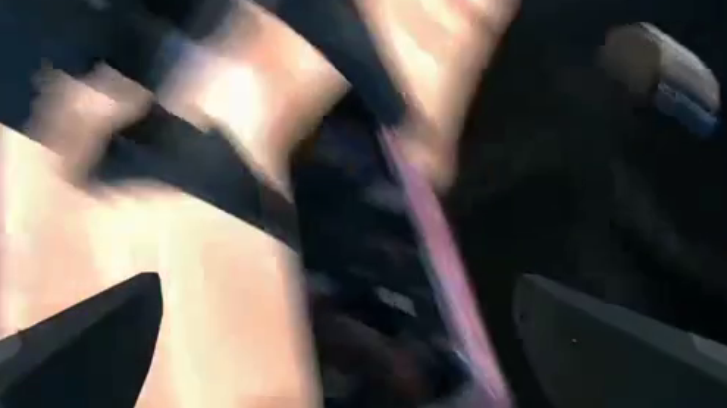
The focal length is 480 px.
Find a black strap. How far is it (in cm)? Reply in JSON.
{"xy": [160, 150], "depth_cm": 20.8}
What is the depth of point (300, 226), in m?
0.198
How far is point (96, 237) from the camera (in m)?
0.419
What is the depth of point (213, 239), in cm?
40.6
